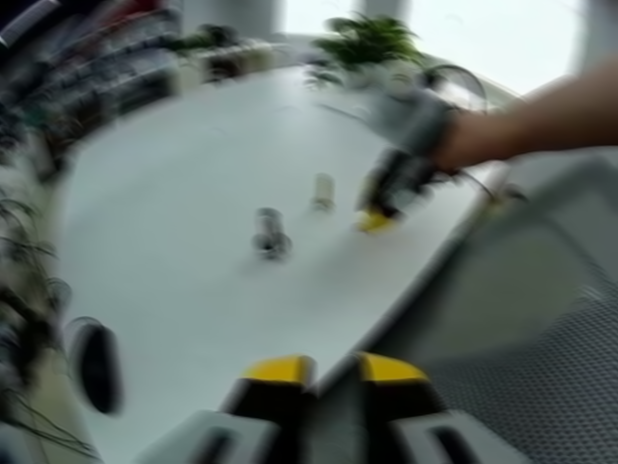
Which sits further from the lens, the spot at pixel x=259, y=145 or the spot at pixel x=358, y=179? The spot at pixel x=259, y=145.
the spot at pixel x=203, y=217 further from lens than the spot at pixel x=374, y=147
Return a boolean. False
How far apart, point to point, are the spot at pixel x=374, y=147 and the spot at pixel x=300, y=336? About 45.0 cm.
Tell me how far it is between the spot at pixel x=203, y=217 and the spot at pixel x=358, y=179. About 27.7 cm.
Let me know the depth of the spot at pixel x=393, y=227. About 36.5 cm.
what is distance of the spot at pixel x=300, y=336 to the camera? About 25.0 cm.
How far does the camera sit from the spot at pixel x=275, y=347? About 24.1 cm.
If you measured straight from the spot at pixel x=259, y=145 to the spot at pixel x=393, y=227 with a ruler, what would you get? About 34.5 cm.
